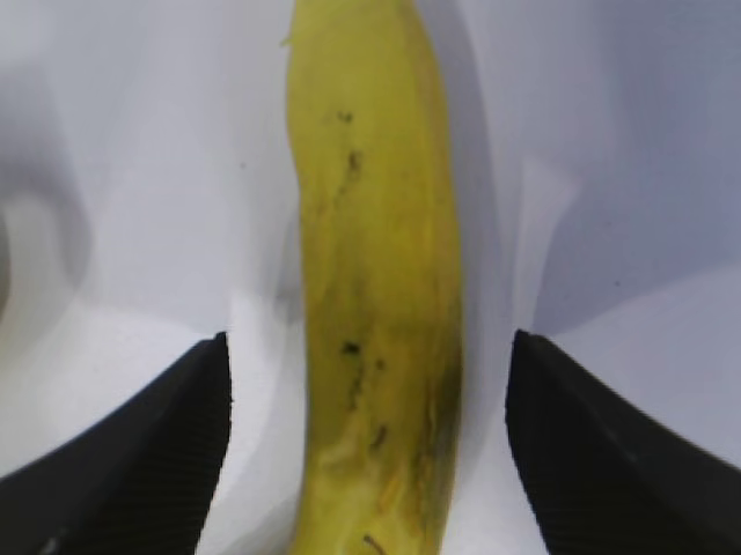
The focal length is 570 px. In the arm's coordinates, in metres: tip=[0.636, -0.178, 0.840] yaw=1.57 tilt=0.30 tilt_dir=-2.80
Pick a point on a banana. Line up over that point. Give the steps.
Banana: pixel (376, 290)
Spot straight below the gripper: (367, 375)
Gap right in the image ≈ 0.003 m
Gap up in the image ≈ 0.021 m
Image right, in the arm's axes = (cos(yaw), sin(yaw)) = (cos(1.57), sin(1.57)) = (0.001, 1.000)
Image up, in the arm's axes = (-sin(yaw), cos(yaw)) = (-1.000, 0.001)
Move = gap right × image right + gap up × image up = 0.003 × (0.001, 1.000) + 0.021 × (-1.000, 0.001) = (-0.021, 0.003) m
Target = tip + move = (0.636, -0.178) + (-0.021, 0.003) = (0.615, -0.175) m
Distance to move = √((-0.021)² + 0.003²) = 0.021 m
Lined up already (within 0.02 m)? 0.021 ≥ 0.02, so no
